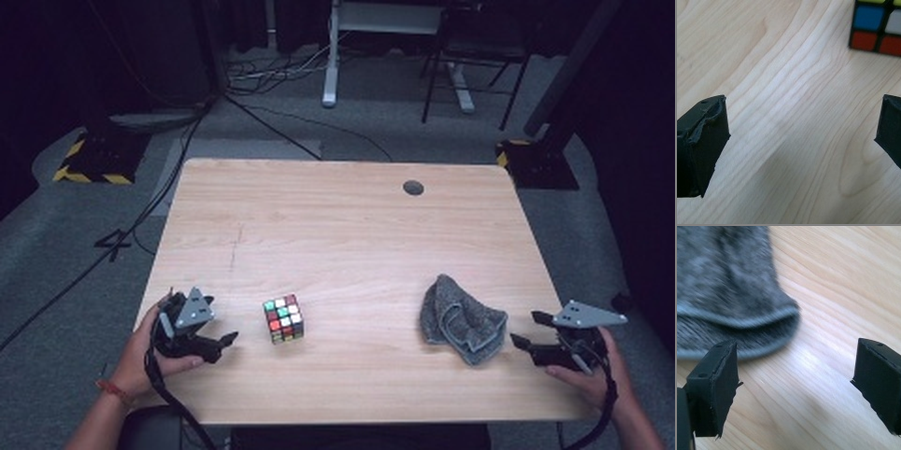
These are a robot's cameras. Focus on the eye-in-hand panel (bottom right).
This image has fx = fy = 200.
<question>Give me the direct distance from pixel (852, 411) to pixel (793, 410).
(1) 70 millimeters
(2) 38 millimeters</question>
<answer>2</answer>
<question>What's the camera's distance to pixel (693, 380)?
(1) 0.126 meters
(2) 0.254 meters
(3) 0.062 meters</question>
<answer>3</answer>
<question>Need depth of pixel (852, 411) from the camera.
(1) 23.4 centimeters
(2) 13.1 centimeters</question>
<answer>2</answer>
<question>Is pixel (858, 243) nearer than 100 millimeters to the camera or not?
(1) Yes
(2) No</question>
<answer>2</answer>
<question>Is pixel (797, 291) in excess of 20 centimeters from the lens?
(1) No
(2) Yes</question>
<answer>1</answer>
